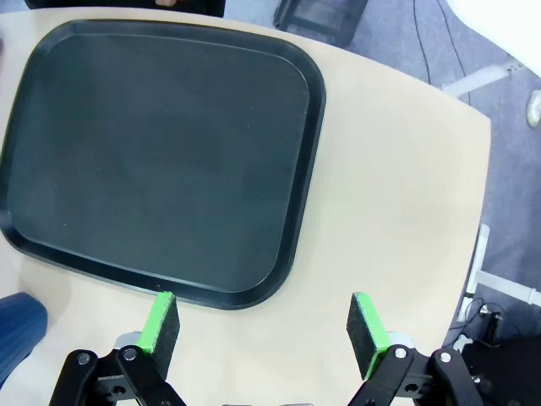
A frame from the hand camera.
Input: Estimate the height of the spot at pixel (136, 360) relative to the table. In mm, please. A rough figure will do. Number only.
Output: 208
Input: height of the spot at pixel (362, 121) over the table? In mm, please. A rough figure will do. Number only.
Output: 0
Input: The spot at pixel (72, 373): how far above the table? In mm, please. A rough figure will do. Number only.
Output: 219
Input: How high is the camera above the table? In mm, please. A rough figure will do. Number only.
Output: 294
